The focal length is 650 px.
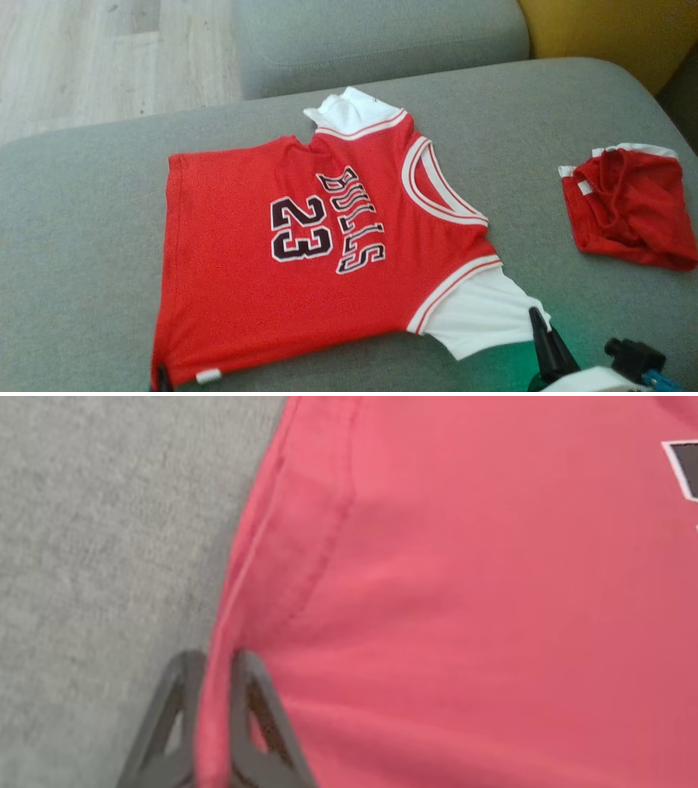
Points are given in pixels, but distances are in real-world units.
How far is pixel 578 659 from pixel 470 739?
4.6 cm

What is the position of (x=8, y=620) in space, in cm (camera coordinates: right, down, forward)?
(-6.3, 0.5, 11.1)

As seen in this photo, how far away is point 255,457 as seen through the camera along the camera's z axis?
17.0cm

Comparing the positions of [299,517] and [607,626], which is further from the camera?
[607,626]

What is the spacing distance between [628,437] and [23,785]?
9.39 inches

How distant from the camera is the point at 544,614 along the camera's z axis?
171 mm

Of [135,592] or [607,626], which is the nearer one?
[135,592]

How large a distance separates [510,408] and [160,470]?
0.441 ft

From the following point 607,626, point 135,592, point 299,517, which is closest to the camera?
point 135,592

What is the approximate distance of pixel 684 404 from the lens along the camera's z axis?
0.302 metres

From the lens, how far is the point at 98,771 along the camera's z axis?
102 mm

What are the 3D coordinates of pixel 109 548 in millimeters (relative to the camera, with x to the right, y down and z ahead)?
(-50, -9, 131)

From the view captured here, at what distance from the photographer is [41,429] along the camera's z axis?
0.143m

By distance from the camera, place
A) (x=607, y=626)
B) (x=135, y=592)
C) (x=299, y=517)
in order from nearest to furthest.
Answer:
1. (x=135, y=592)
2. (x=299, y=517)
3. (x=607, y=626)

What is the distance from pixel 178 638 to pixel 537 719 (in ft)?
0.255

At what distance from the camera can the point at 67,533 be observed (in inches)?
5.05

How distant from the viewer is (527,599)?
0.172 m

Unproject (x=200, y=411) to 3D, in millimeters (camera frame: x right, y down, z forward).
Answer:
(-40, -49, 173)

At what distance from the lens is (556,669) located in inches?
6.27

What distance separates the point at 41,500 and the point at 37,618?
0.101ft

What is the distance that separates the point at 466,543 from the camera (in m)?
0.176

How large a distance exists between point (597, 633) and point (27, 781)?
0.452 ft
